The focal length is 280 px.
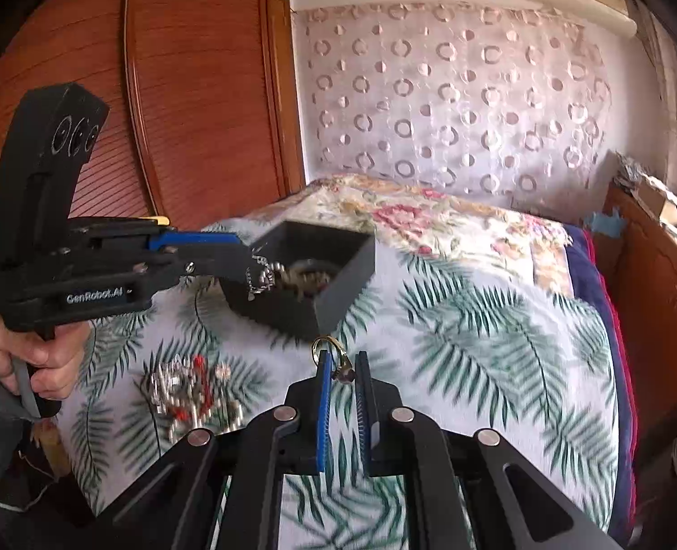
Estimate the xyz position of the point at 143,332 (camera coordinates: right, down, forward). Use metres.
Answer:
(-0.251, 0.070, 0.286)

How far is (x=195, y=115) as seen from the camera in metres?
0.845

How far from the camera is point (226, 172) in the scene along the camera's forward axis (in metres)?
1.084

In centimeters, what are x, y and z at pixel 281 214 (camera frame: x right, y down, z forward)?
(-23.3, -24.8, 110.6)

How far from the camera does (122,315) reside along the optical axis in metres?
0.317

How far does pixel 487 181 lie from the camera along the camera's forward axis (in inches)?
68.38

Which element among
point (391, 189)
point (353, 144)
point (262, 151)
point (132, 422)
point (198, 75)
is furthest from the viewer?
point (353, 144)

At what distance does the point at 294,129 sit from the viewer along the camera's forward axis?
2.093 metres

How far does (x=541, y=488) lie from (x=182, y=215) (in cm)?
115.7

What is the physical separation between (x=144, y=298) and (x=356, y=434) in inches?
6.66

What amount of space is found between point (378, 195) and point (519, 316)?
116.9 cm

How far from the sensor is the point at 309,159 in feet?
7.667

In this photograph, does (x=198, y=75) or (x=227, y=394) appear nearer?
(x=227, y=394)

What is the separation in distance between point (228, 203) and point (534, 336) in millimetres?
1213

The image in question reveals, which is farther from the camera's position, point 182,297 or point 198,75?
point 198,75

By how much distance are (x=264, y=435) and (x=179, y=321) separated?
0.294 metres

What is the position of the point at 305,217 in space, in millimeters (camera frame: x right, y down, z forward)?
(-133, -237, 1116)

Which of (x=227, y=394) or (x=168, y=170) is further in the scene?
(x=168, y=170)

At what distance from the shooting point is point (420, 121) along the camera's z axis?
173.2 centimetres

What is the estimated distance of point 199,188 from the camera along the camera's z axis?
3.234 ft

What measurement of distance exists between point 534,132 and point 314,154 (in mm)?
1791

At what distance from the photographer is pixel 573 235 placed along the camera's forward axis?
3.106 feet

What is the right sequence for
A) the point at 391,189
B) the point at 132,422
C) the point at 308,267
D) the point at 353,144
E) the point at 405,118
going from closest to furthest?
the point at 132,422 < the point at 308,267 < the point at 391,189 < the point at 405,118 < the point at 353,144
